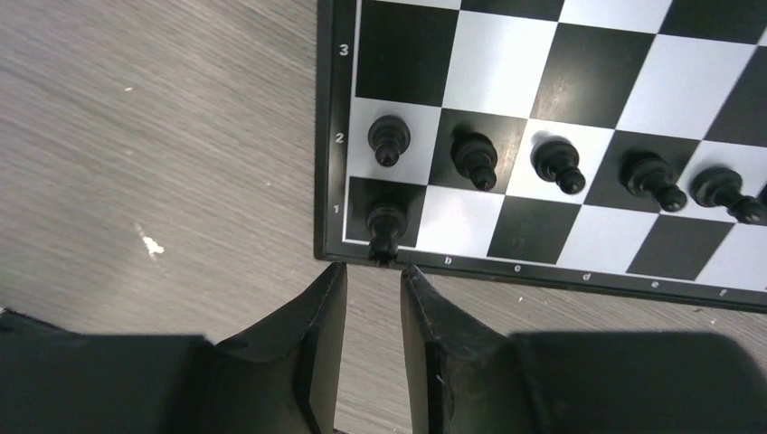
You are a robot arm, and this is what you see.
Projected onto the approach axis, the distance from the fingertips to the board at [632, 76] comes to 3.8 cm.
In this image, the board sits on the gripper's right.
